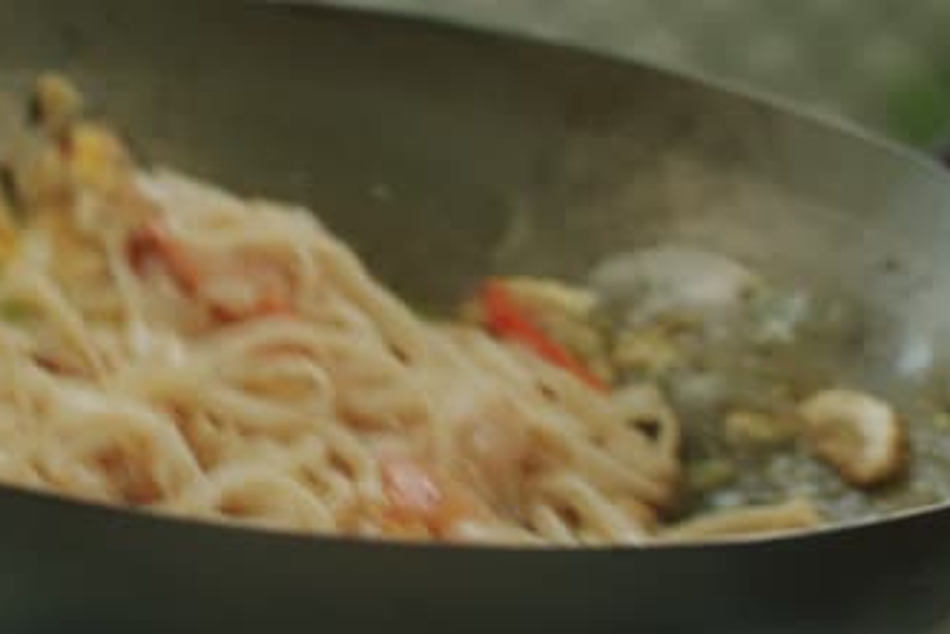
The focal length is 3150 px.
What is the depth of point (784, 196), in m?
0.812
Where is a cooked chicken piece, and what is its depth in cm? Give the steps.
Pixel: (856, 437)
Edges: (805, 403), (902, 469)
Size in pixels = sqrt((902 - 805)^2 + (469 - 403)^2) = 117 px
Real size: about 2.9 cm
Depth = focal length * real size / size in pixels = 3150 * 2.9 / 117 = 78.1 cm
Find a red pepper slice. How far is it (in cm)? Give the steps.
Pixel: (532, 334)
Edges: (483, 294), (607, 391)
Size in pixels = sqrt((607 - 483)^2 + (391 - 294)^2) = 157 px
Real size: about 4.2 cm
Depth = focal length * real size / size in pixels = 3150 * 4.2 / 157 = 84.3 cm
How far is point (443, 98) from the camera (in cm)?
84.7
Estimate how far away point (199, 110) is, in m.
0.848
